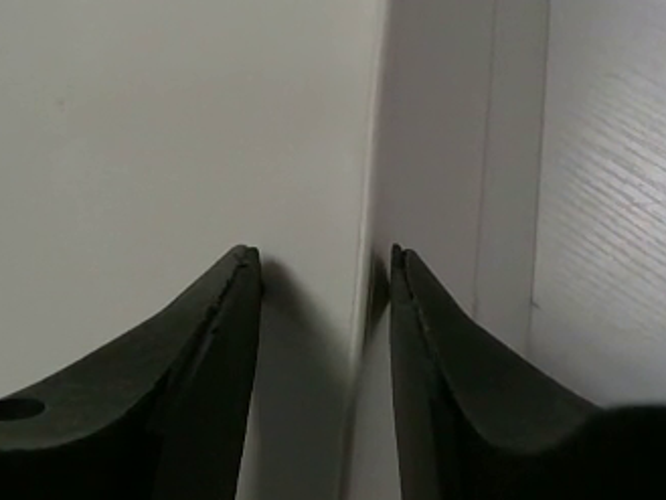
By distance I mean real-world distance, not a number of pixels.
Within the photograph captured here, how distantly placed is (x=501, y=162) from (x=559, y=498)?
0.194 meters

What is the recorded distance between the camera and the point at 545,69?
0.288 metres

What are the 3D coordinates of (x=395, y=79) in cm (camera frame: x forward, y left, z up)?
(14.6, -1.2, 3.2)

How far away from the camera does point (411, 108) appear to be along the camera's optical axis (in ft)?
0.507

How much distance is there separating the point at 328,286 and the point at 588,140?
17.4 cm

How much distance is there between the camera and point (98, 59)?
0.168 m

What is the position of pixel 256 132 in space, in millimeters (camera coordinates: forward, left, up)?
(151, 15, 23)

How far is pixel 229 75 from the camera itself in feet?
0.508

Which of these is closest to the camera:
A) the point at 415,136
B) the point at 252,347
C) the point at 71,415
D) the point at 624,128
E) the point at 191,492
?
the point at 71,415

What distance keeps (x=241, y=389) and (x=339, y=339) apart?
0.021 meters

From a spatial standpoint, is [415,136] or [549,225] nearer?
[415,136]

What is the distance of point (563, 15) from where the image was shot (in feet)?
0.942

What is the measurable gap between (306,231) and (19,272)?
0.068 m

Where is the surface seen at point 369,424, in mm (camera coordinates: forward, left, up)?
(140, -6, -30)

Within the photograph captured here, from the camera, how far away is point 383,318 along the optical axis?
5.62 inches

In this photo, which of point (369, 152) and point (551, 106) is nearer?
point (369, 152)

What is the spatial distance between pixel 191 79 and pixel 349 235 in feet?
0.157

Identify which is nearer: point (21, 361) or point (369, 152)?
point (369, 152)

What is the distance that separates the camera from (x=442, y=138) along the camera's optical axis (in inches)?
6.84

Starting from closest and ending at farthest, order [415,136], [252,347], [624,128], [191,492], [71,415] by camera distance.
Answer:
[71,415] < [191,492] < [252,347] < [415,136] < [624,128]

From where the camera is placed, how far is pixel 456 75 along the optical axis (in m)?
0.182

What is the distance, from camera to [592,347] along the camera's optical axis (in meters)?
0.275

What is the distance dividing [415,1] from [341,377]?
0.245 ft
